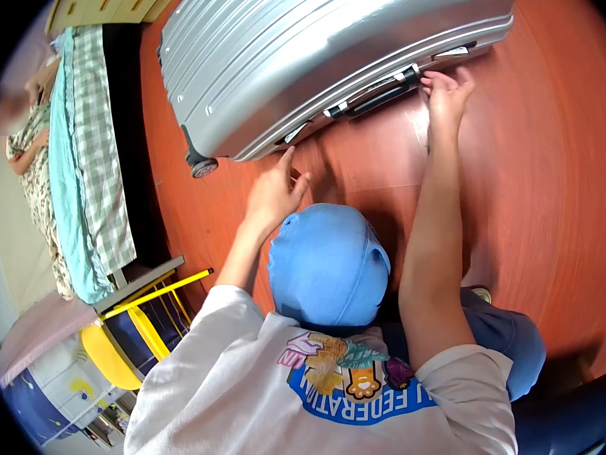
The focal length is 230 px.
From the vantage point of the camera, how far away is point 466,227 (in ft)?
1.41

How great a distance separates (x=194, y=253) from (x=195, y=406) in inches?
40.89

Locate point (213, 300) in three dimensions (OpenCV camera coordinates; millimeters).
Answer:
(-134, 106, 315)

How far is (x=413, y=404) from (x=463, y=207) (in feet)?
1.38

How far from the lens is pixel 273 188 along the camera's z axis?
0.33 m

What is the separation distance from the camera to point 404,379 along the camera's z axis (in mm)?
190

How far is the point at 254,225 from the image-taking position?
12.25 inches

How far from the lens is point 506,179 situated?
0.36 meters

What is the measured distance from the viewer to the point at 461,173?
40.3cm

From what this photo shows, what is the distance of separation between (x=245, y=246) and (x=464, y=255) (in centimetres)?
47.7

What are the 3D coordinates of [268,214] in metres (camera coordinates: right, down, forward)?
(-0.046, -0.018, 0.314)

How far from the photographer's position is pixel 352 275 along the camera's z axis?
0.23 metres

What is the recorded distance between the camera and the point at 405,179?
1.535ft

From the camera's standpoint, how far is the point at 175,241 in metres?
1.14

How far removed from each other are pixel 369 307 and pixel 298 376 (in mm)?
134

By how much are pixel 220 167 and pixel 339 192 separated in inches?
17.36

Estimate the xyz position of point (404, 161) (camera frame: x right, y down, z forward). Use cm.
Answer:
(21.9, -14.6, 45.9)

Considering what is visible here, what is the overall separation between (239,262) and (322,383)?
0.625ft
